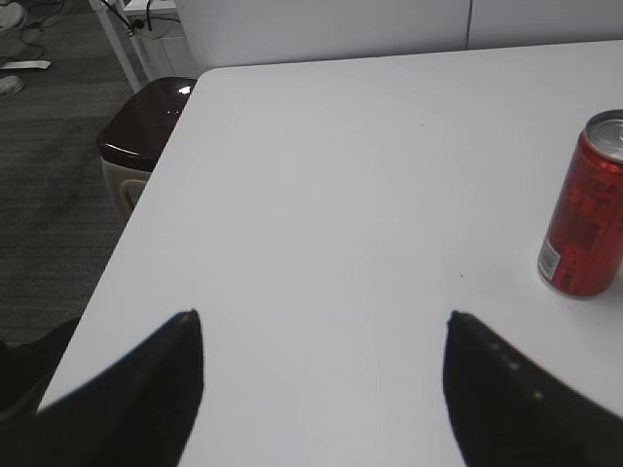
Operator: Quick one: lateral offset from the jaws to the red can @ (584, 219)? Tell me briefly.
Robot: Best guess: 17.8 cm to the right.
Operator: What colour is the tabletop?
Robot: The tabletop is white.
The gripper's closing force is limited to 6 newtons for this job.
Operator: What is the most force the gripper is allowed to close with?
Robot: 6 newtons
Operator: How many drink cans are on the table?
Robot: Just one
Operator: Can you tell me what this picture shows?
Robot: A drink can stands near the right edge of a mostly empty table, with two dark blurry gripper fingers at the bottom and part of the floor visible on the left.
